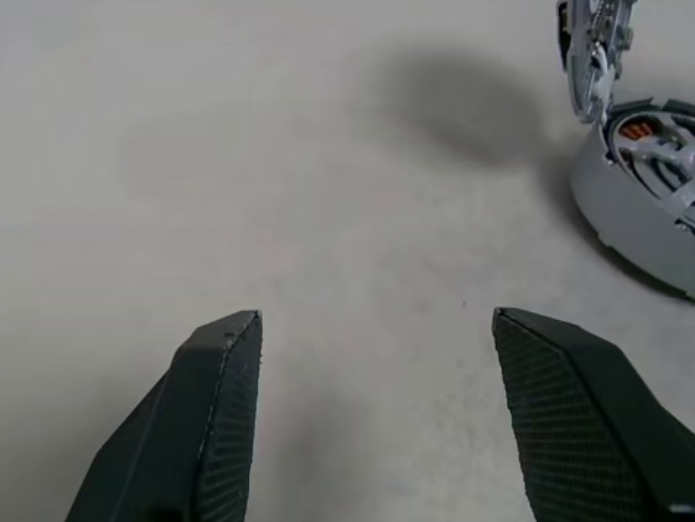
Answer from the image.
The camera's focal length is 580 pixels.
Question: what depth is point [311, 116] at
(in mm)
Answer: 232

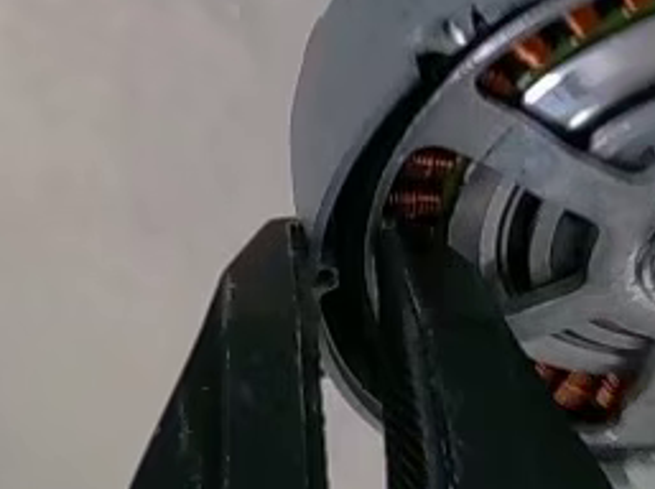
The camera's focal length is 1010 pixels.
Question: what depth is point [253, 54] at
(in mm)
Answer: 189

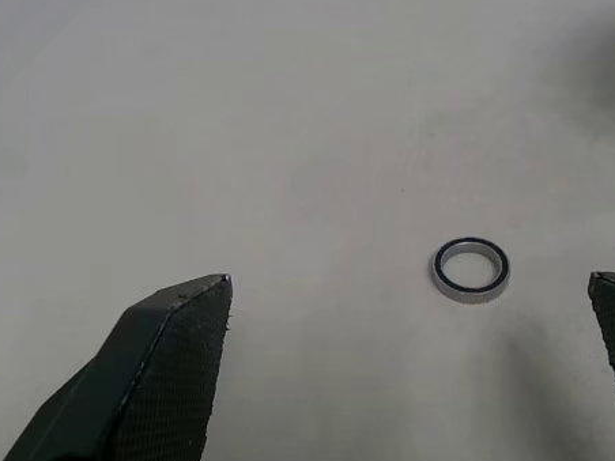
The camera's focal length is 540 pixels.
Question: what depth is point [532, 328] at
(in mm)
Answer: 125

